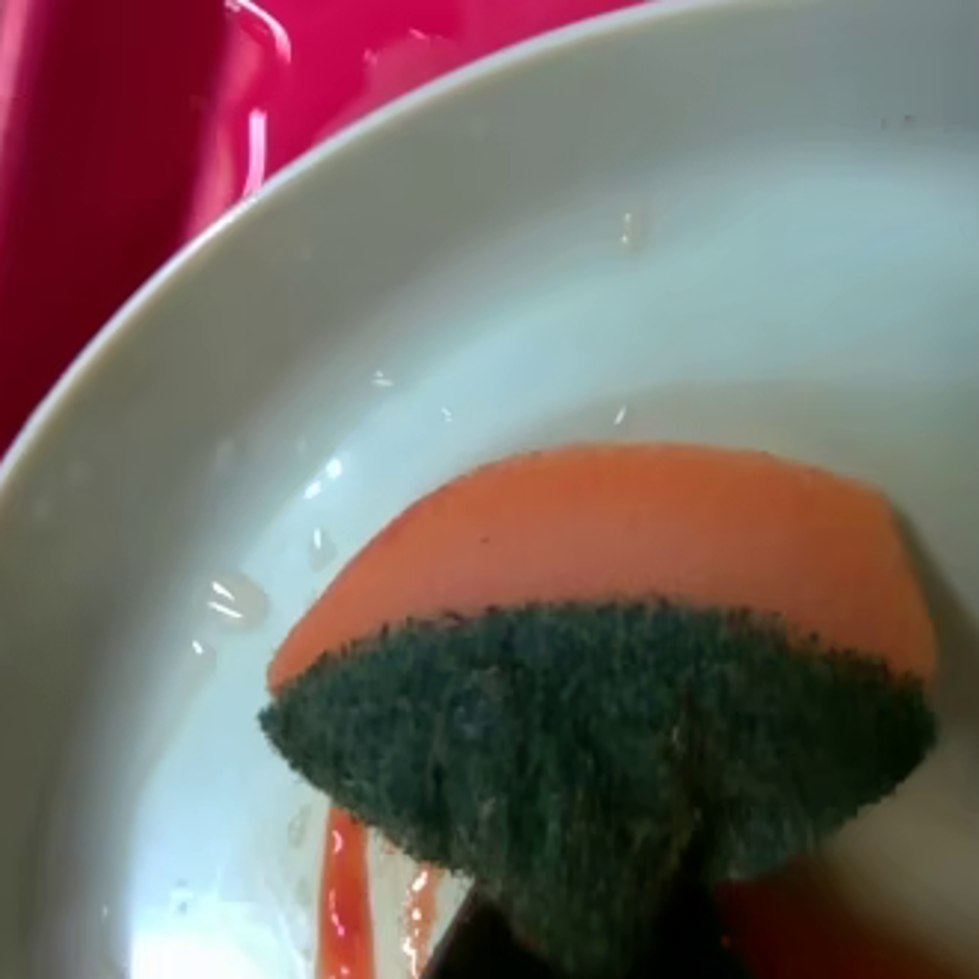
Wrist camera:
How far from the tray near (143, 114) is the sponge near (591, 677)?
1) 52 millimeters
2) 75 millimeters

2

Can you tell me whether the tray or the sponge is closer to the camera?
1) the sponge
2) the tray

1

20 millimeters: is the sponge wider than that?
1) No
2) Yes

2

